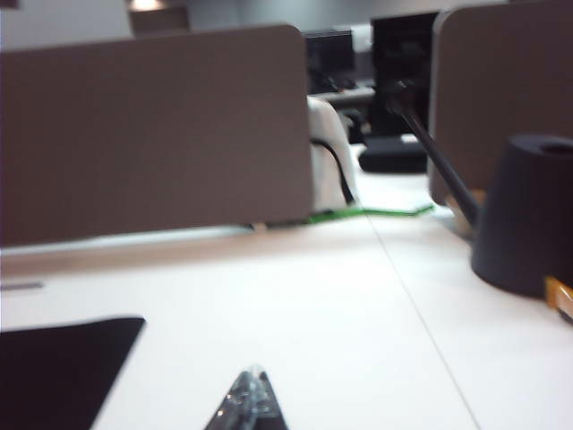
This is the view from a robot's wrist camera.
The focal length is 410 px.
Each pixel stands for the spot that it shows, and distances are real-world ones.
Question: If I drew a straight line from the spot at pixel [463, 246] to the spot at pixel [442, 408], how long would it be?
Answer: 33.1 centimetres

Question: Judging from the image, how far is the spot at pixel [343, 350] from the spot at pixel [217, 408]?
Answer: 13.8 centimetres

Question: Quick one: how much further out is the spot at pixel [268, 243] than the spot at pixel [217, 408]?
Answer: 33.9 centimetres

Question: Please identify which of the spot at pixel [169, 47] and the spot at pixel [442, 408] is nearest the camera.
Answer: The spot at pixel [442, 408]

Question: Find the distance between the spot at pixel [199, 151] and the camera.
Answer: 67.8 centimetres

Question: Range to the spot at pixel [343, 350]?
Answer: 42.0 centimetres

Question: Tell me how far into the scene the spot at pixel [463, 246] sits, measured from the camera.
Answer: 62.2 centimetres

Question: Give the 3D distance separating the spot at pixel [169, 47] and the spot at pixel [199, 151].
Answer: 16.2 centimetres

